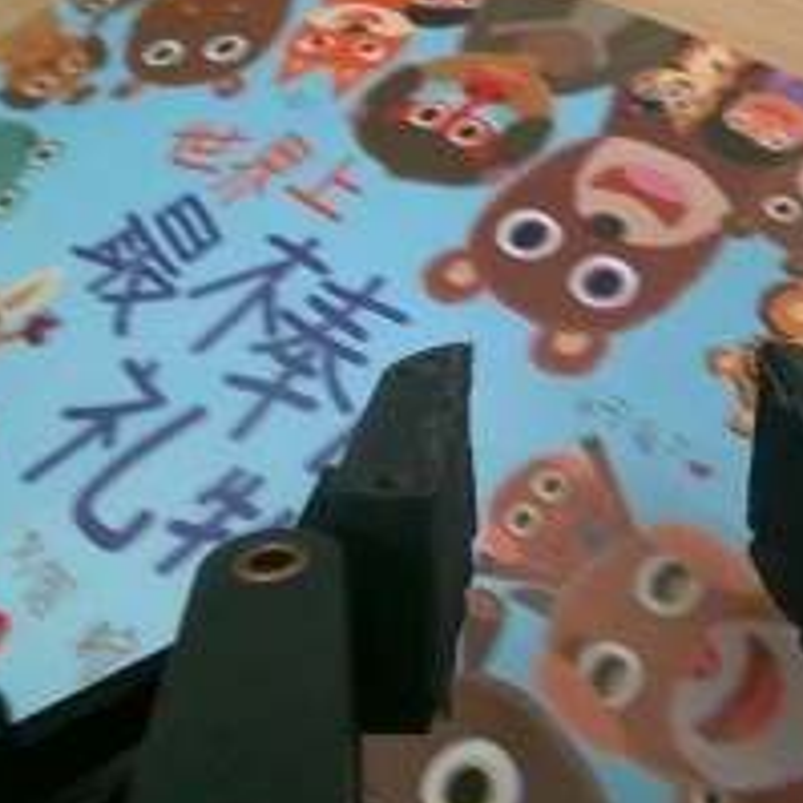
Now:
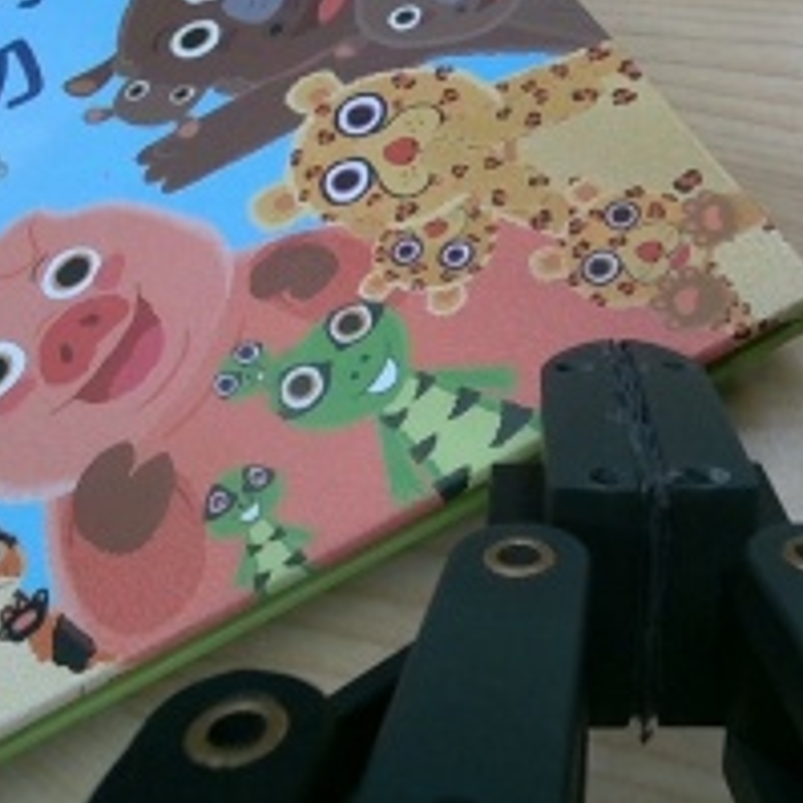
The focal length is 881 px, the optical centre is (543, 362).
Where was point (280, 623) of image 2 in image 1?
out of view
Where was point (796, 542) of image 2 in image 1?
on the gripper
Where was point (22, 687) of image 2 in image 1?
out of view
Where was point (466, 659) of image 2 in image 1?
on the gripper
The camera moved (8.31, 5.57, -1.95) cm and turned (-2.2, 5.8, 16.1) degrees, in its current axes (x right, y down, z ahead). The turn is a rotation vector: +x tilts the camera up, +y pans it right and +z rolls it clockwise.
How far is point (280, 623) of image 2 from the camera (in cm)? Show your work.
Match in image 1: out of view, so can't triangulate
Depth ~ 10.3 cm
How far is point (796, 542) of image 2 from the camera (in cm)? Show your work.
Match in image 1: it moves with the camera, so can't triangulate
Depth ~ 7.2 cm
